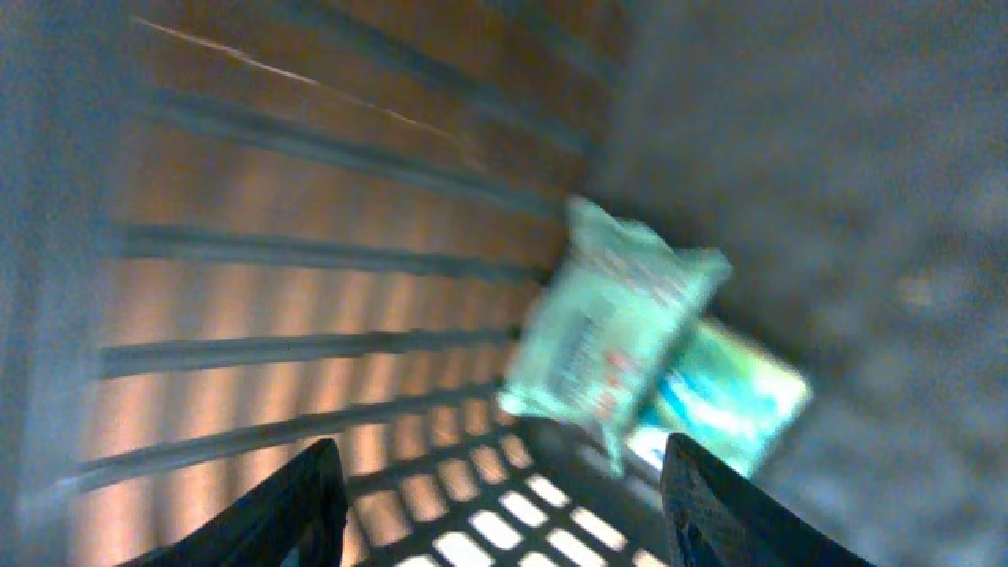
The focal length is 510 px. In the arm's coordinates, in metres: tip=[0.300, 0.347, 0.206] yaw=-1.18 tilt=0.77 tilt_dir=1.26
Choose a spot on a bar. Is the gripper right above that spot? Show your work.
Bar: at (177, 355)
Where the gripper would land: (716, 368)
Error right in the picture ≈ -0.117 m
Error up in the picture ≈ 0.011 m
Picture right, in the arm's axes = (cos(yaw), sin(yaw)) = (cos(-1.18), sin(-1.18)) = (0.381, -0.925)
Picture up, in the arm's axes = (-sin(yaw), cos(yaw)) = (0.925, 0.381)
Move = error right * picture right + error up * picture up = -0.117 * (0.381, -0.925) + 0.011 * (0.925, 0.381) = (-0.034, 0.112) m
Target = tip + move = (0.300, 0.347) + (-0.034, 0.112) = (0.266, 0.459) m
Length of the move = sqrt((-0.034)^2 + 0.112^2) = 0.117 m
Lined up (within 0.02 m)? 0.117 >= 0.02, so no
